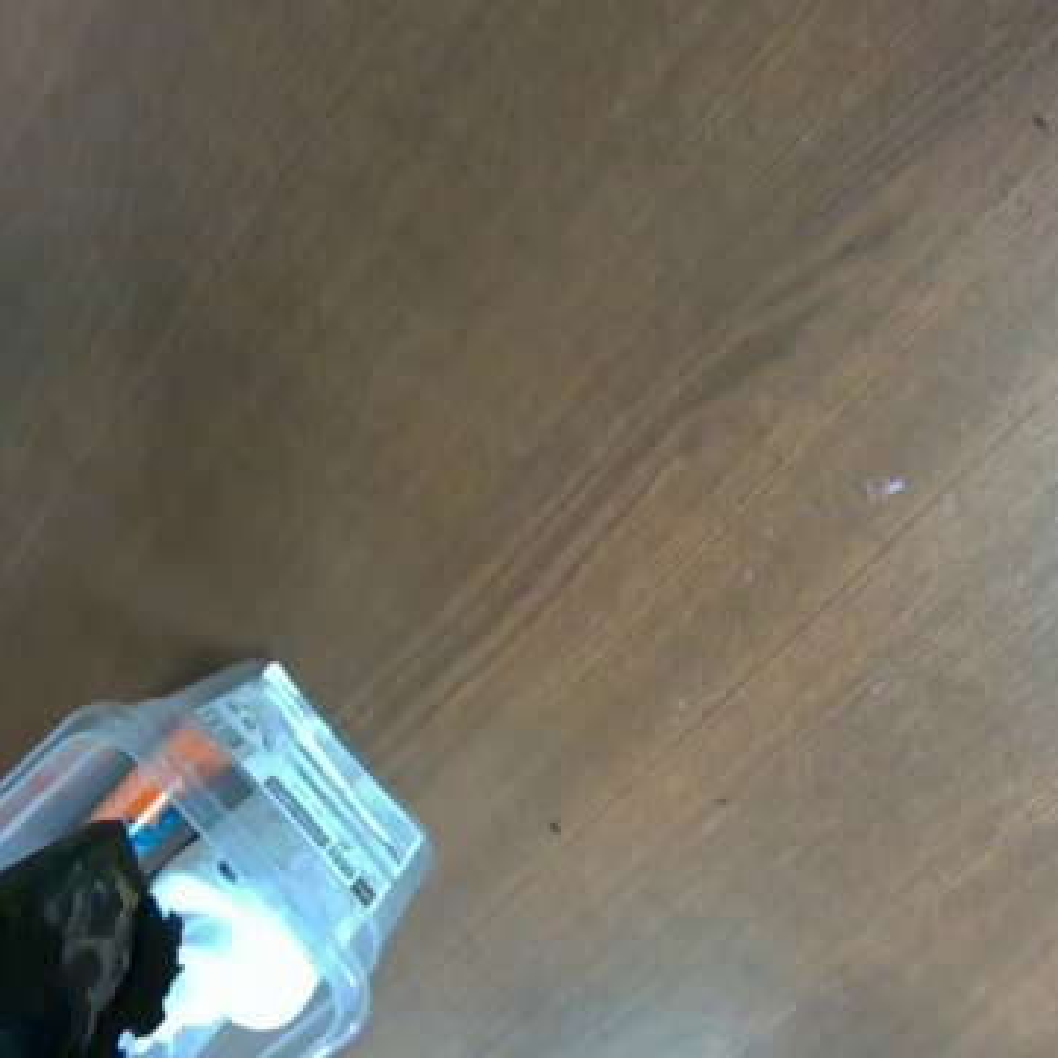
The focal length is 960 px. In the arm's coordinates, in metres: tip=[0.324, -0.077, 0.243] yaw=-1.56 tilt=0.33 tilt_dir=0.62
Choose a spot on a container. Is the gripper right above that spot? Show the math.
Container: at (286, 850)
Going straight down, the gripper lands at: (739, 511)
Offset right in the image: about -0.144 m
Offset up in the image: about -0.110 m
Image right, in the arm's axes = (cos(yaw), sin(yaw)) = (cos(-1.56), sin(-1.56)) = (0.011, -1.000)
Image up, in the arm's axes = (-sin(yaw), cos(yaw)) = (1.000, 0.011)
Move = offset right * image right + offset up * image up = -0.144 * (0.011, -1.000) + (-0.110) * (1.000, 0.011) = (-0.112, 0.143) m
New position = tip + move = (0.324, -0.077) + (-0.112, 0.143) = (0.212, 0.066) m
Length of the move = sqrt((-0.112)^2 + 0.143^2) = 0.182 m
Lined up (within 0.02 m)? 0.182 >= 0.02, so no
